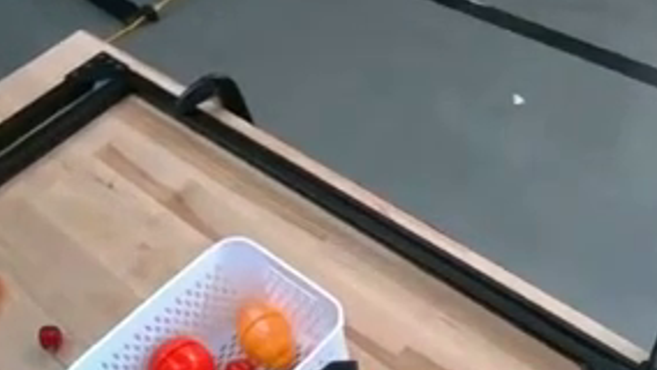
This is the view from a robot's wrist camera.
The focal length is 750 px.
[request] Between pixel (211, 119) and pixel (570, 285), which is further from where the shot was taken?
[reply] pixel (570, 285)
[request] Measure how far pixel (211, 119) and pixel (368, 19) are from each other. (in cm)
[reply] 174 cm
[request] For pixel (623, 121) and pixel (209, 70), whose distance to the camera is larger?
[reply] pixel (209, 70)
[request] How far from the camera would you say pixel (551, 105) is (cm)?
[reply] 211 cm
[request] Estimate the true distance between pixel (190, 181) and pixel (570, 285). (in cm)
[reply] 112 cm
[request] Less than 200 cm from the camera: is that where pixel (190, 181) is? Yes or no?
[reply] yes
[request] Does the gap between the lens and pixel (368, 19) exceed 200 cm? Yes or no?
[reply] yes
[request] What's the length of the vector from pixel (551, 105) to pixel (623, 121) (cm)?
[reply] 20 cm
